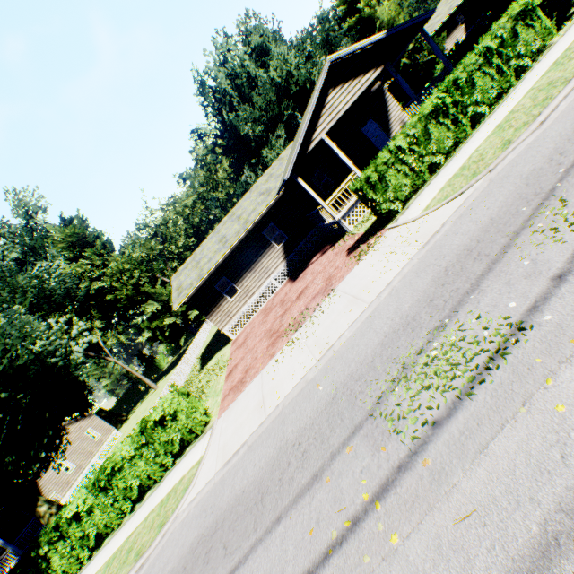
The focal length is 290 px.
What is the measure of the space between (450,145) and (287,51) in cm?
4602

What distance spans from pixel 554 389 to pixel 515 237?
318 cm

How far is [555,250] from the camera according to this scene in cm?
432

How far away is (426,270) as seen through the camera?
6750 millimetres

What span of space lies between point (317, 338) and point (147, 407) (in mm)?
34096

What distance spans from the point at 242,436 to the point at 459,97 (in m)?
14.3

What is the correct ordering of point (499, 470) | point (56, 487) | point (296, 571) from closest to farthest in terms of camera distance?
point (499, 470)
point (296, 571)
point (56, 487)

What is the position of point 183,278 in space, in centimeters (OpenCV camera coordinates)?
(-787, -65, 2180)

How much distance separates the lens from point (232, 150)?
58312 mm

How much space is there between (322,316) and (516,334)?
6.37 metres

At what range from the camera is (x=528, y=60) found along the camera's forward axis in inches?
431

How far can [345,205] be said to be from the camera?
54.7 feet

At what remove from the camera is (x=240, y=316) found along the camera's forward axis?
20688 mm

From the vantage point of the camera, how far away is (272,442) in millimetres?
6797

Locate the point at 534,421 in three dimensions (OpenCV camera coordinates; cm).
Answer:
(261, 142, 303)

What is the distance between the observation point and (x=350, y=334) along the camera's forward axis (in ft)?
24.7

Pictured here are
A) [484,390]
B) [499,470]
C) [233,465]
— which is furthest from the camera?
[233,465]

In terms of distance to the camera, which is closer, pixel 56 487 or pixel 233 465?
pixel 233 465

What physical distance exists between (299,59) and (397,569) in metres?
55.5

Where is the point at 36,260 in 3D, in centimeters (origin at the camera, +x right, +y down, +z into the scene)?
(-3996, -422, 4575)

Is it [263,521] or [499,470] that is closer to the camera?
[499,470]

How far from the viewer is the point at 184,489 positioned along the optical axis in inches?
343

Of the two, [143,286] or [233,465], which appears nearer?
[233,465]
